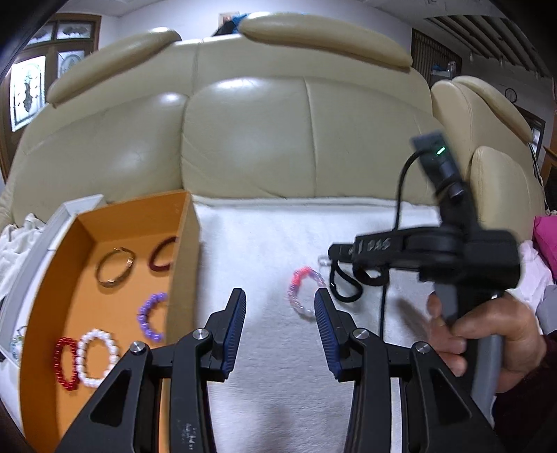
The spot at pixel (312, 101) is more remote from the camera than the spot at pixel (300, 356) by 17.0 centimeters.
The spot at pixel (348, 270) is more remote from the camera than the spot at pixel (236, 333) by 15.0 centimeters.
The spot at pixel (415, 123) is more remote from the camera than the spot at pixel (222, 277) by 14.3 centimeters.
